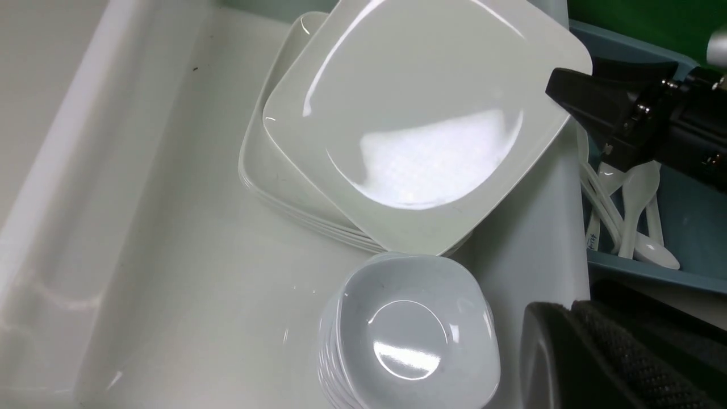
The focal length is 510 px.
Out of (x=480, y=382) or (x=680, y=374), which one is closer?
(x=680, y=374)

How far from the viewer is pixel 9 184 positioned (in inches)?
18.36

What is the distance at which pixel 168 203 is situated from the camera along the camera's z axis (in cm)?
49.4

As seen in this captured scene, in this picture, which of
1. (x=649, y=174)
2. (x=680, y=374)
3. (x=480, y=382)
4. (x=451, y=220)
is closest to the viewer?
(x=680, y=374)

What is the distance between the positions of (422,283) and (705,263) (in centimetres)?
33.6

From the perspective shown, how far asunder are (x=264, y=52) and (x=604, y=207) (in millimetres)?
428

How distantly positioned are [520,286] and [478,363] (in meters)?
0.085

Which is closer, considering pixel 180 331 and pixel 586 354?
pixel 586 354

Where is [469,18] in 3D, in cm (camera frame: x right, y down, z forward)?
(9.0, -16.7, 44.6)

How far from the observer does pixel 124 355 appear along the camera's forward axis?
429 mm

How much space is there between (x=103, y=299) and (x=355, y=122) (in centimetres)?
27.8

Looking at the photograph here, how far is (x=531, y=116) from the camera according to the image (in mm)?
436

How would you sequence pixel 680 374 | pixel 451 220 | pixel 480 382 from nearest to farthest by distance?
pixel 680 374, pixel 480 382, pixel 451 220

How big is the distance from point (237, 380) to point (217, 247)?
0.123m

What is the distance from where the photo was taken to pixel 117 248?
462 mm

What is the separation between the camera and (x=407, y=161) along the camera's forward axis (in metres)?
0.493

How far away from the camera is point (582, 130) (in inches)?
24.31

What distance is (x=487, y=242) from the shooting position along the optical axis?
52.0 centimetres

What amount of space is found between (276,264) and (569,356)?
0.417 meters

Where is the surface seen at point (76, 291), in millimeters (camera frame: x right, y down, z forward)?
(-235, 65, 419)

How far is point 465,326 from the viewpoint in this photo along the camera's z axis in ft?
1.367

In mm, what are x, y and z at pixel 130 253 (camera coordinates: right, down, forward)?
(-213, 39, 466)

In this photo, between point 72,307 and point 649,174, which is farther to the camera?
point 649,174
